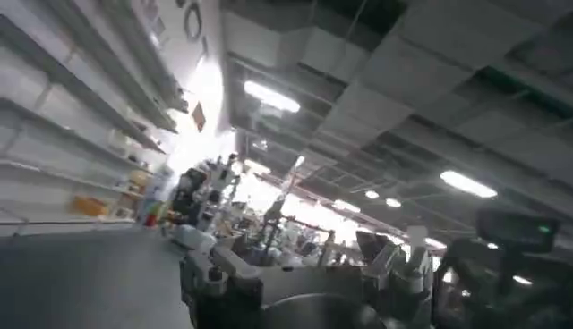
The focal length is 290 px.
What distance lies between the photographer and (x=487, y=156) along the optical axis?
4400 millimetres
